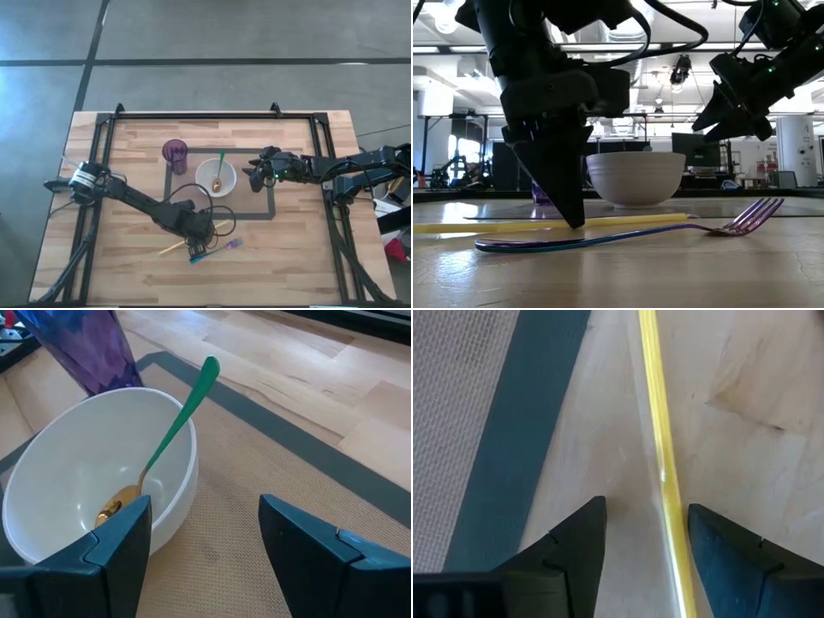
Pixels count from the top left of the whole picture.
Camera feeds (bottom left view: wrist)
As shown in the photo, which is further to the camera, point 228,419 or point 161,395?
point 228,419

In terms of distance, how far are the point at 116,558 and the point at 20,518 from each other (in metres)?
0.17

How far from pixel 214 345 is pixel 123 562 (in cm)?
34.5

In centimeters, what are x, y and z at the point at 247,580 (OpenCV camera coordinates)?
(2.9, 8.1, 19.7)

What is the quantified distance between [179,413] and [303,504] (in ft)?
0.38

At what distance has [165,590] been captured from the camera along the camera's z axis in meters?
0.20

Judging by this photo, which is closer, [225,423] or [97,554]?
[97,554]

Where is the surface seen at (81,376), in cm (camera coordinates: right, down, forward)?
(-12.8, -9.0, 27.4)

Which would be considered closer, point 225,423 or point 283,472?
point 283,472

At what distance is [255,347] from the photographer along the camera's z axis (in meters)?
0.34

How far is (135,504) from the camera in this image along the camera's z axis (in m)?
0.09

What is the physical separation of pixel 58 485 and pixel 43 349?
0.39 m

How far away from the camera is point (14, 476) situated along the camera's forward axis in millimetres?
203

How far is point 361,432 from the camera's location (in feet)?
0.79

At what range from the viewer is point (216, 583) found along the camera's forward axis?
20.0cm

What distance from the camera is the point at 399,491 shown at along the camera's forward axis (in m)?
0.21

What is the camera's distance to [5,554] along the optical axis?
254 mm
